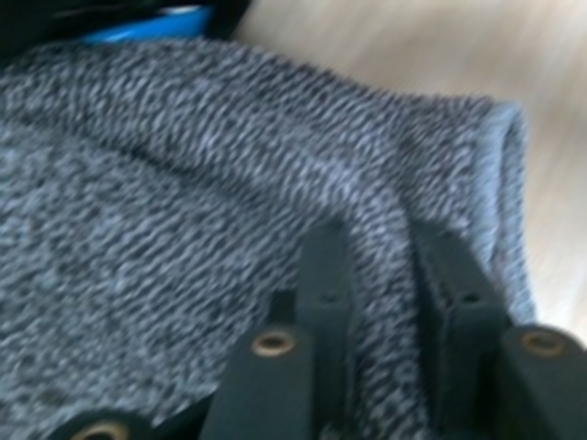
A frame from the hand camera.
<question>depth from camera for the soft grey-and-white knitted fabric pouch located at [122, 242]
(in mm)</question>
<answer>About 94 mm.</answer>
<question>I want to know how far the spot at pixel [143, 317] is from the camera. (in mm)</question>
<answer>About 89 mm.</answer>
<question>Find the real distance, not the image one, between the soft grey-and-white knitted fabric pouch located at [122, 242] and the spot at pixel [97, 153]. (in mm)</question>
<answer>About 18 mm.</answer>
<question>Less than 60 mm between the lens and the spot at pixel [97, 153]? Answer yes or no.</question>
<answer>No.</answer>
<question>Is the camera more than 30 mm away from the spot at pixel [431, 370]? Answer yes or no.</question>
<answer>Yes.</answer>
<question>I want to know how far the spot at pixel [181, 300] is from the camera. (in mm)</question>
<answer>About 92 mm.</answer>
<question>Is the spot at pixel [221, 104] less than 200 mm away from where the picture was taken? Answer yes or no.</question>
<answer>Yes.</answer>
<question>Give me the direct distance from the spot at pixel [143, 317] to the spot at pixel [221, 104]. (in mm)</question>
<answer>About 42 mm.</answer>
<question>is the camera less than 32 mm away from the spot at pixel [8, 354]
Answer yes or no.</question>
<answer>No.</answer>
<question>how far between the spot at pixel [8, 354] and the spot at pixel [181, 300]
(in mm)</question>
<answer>About 27 mm.</answer>
